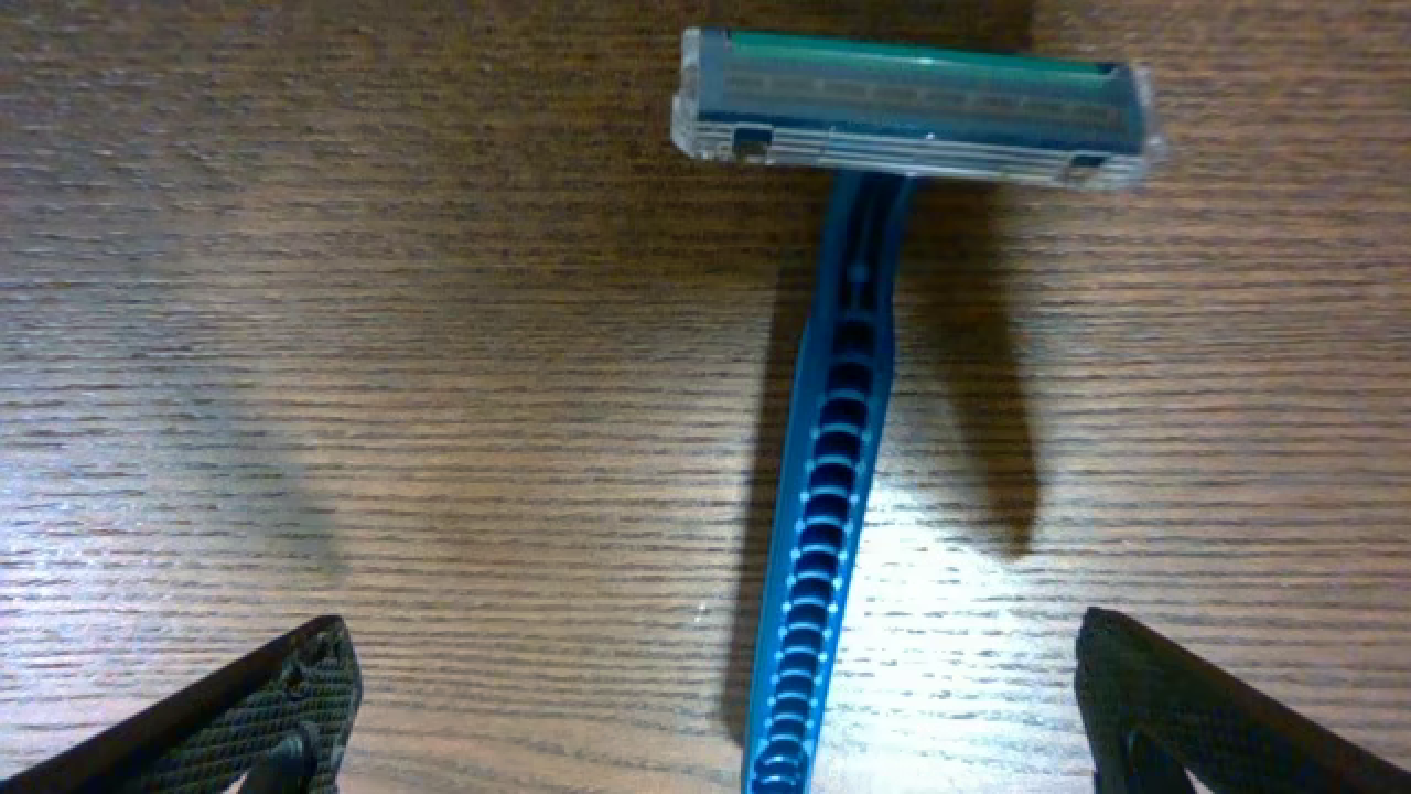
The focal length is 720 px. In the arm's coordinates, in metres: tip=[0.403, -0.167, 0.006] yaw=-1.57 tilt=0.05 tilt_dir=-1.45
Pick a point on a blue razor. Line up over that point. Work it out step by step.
Blue razor: pixel (878, 111)
Spot straight below the gripper: (693, 587)
Error right in the picture ≈ 0.016 m
Error up in the picture ≈ 0.067 m
Picture right, in the arm's axes = (cos(yaw), sin(yaw)) = (cos(-1.57), sin(-1.57)) = (0.001, -1.000)
Picture up, in the arm's axes = (-sin(yaw), cos(yaw)) = (1.000, 0.001)
Move = error right × picture right + error up × picture up = 0.016 × (0.001, -1.000) + 0.067 × (1.000, 0.001) = (0.067, -0.016) m
Goal = tip + move = (0.403, -0.167) + (0.067, -0.016) = (0.470, -0.183) m
Length of the move = √(0.067² + (-0.016)²) = 0.069 m
Lined up before moving (within 0.02 m)? 0.069 ≥ 0.02, so no
